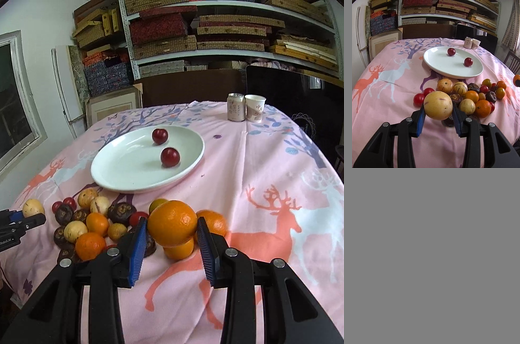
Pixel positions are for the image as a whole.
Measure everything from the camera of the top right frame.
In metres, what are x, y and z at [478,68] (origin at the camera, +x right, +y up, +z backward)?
(0.177, 0.064, -0.294)

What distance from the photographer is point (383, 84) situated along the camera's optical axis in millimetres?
217

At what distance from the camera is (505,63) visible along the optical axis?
2.355ft

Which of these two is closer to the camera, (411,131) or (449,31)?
(411,131)

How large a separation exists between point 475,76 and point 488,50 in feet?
5.05

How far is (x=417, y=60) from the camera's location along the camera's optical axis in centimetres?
34.0

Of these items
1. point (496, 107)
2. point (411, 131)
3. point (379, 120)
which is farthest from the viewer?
point (496, 107)

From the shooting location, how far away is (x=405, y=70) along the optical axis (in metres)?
0.27

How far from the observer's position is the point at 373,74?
0.806 feet

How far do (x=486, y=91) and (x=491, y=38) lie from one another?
1.59 metres

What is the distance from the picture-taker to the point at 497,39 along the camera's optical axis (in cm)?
108.1

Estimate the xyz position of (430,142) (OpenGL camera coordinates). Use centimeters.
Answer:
(-1.2, -11.0, -12.0)

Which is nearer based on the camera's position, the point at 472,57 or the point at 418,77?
the point at 418,77

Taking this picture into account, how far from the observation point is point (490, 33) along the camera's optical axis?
3.509ft

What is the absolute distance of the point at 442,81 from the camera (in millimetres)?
210

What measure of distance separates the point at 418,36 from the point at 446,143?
4.368ft

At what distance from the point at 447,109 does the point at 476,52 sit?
563 mm
